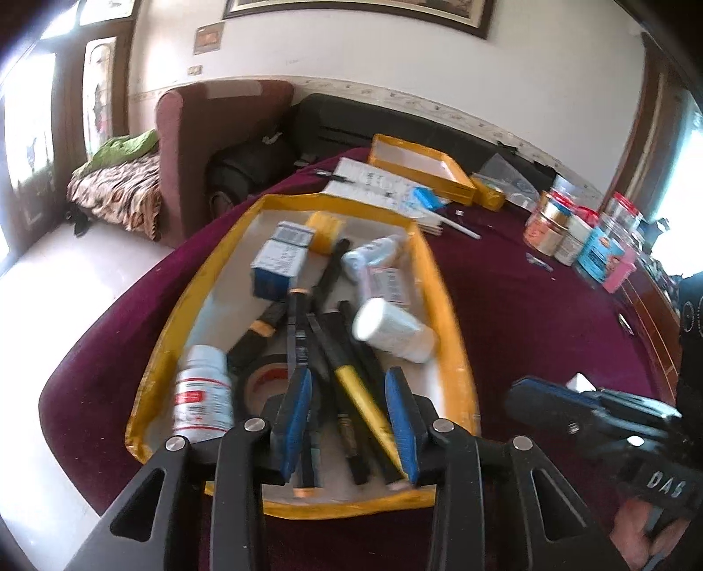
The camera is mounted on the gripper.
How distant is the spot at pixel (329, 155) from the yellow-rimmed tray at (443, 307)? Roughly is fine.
150 centimeters
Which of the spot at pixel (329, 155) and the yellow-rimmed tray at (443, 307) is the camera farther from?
the spot at pixel (329, 155)
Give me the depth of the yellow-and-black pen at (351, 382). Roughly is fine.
16 centimeters
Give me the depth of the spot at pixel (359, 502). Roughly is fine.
13 centimeters
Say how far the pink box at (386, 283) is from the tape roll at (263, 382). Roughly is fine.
12 centimeters
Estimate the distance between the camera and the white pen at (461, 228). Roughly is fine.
41 centimeters
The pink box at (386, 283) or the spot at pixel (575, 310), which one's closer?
the pink box at (386, 283)
